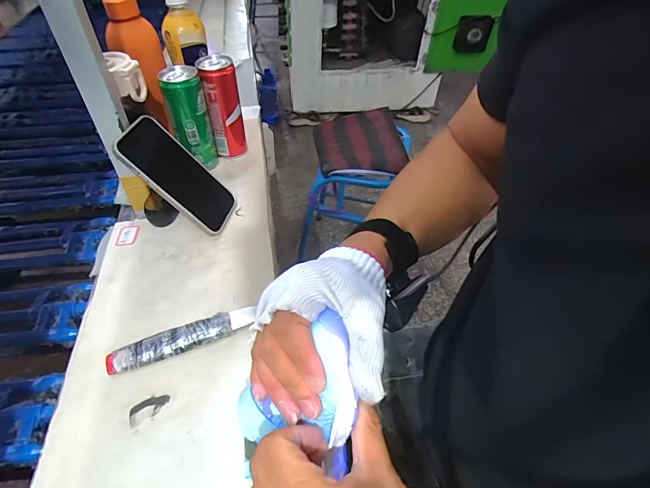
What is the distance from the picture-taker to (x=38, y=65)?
3.238 feet

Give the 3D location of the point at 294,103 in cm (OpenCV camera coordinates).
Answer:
(-16.7, -72.0, 190.7)

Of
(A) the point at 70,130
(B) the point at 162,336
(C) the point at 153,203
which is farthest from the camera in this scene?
(A) the point at 70,130

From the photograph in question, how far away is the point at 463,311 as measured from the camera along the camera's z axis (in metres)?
0.37

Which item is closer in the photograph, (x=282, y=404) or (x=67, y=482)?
(x=282, y=404)

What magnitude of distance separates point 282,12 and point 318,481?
217.7 cm

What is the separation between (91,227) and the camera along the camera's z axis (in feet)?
1.92

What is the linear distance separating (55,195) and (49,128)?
0.25 m

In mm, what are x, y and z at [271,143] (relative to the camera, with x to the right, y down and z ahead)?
(-239, -434, 1598)

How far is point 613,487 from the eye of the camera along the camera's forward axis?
0.645ft

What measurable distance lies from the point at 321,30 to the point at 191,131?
1.52m

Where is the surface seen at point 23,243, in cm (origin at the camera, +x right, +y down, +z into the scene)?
(-48.4, -0.1, 55.4)

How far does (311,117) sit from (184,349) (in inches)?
70.91

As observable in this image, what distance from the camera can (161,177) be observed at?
0.46 m

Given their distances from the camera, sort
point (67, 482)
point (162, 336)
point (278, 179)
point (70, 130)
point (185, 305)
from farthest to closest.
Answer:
point (278, 179) > point (70, 130) > point (185, 305) > point (162, 336) > point (67, 482)

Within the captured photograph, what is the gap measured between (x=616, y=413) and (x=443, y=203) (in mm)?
230

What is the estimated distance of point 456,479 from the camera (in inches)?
11.57

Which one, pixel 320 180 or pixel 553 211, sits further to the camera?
pixel 320 180

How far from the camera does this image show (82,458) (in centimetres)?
29.7

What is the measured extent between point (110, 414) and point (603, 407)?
1.222 feet

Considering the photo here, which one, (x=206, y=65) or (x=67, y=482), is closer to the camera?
(x=67, y=482)

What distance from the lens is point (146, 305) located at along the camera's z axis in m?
0.41

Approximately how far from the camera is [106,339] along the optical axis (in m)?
0.38
